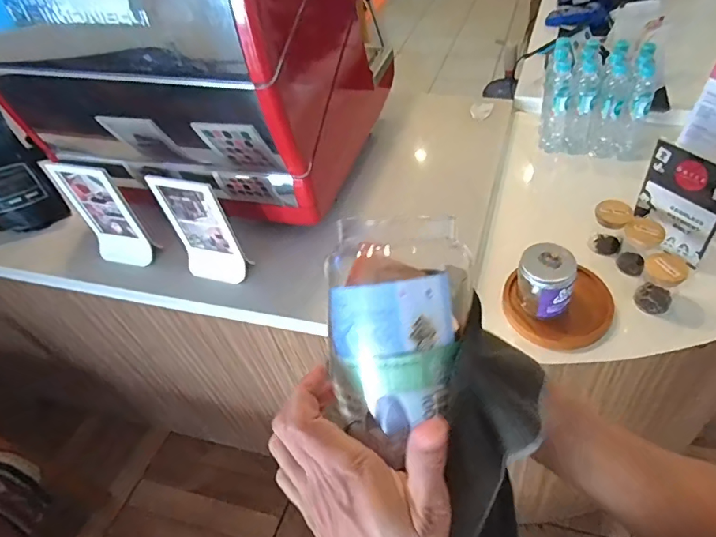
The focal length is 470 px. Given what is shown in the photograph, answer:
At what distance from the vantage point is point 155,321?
1104mm

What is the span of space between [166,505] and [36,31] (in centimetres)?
135.0

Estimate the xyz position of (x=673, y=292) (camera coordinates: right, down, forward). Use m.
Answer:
(0.555, 0.043, 0.749)

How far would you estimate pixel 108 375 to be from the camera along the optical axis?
57.06 inches

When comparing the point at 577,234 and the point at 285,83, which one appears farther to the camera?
the point at 285,83

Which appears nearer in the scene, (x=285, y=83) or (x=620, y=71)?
(x=620, y=71)

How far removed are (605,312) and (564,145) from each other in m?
0.494

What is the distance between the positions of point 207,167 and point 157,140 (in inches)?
3.88

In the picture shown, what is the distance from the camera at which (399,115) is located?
3.781ft

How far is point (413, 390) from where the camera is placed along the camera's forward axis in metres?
0.273

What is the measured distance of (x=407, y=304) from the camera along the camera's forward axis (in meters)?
0.272

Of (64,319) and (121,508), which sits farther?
(121,508)

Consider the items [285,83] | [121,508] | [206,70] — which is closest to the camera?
[206,70]

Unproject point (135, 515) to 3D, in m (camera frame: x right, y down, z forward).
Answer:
(-0.659, 0.747, 1.534)

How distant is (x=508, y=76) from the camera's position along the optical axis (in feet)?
7.170

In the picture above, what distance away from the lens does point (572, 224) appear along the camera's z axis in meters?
0.942

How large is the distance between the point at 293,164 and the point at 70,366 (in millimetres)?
1130

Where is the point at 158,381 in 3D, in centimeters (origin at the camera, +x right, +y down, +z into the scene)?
(-53.3, 30.9, 137.0)

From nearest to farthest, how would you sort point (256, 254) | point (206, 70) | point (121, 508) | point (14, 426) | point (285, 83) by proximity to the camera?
1. point (206, 70)
2. point (256, 254)
3. point (285, 83)
4. point (121, 508)
5. point (14, 426)

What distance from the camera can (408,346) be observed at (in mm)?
271

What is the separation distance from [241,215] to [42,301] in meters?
0.648

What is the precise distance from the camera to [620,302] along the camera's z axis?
0.772m

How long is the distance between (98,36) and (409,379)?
70.5 centimetres
